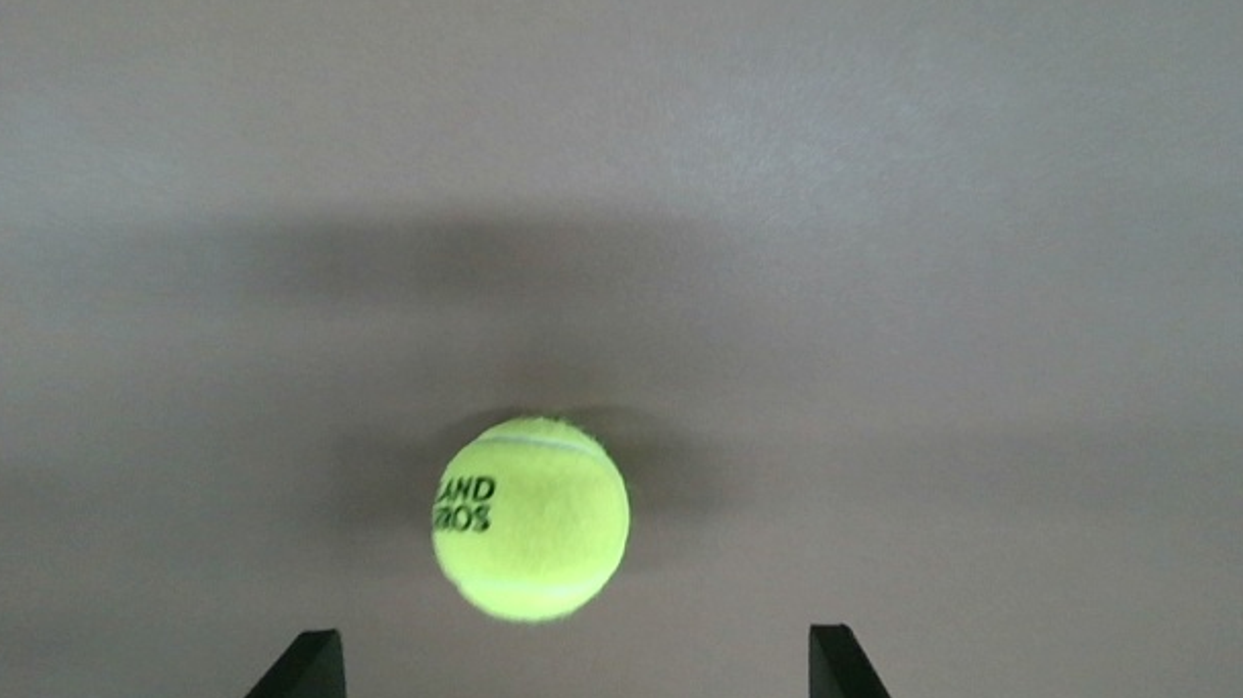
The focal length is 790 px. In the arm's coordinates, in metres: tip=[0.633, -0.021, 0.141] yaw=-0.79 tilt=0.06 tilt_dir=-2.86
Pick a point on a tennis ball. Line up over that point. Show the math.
Tennis ball: at (531, 505)
Where the gripper would land: (603, 478)
Gap right in the image ≈ -0.023 m
Gap up in the image ≈ -0.003 m
Image right, in the arm's axes = (cos(yaw), sin(yaw)) = (cos(-0.79), sin(-0.79)) = (0.704, -0.710)
Image up, in the arm's axes = (-sin(yaw), cos(yaw)) = (0.710, 0.704)
Move = gap right × image right + gap up × image up = -0.023 × (0.704, -0.710) + (-0.003) × (0.710, 0.704) = (-0.018, 0.014) m
Target = tip + move = (0.633, -0.021) + (-0.018, 0.014) = (0.615, -0.007) m
Length of the move = √((-0.018)² + 0.014²) = 0.023 m
Already lined up (within 0.02 m)? 0.023 ≥ 0.02, so no
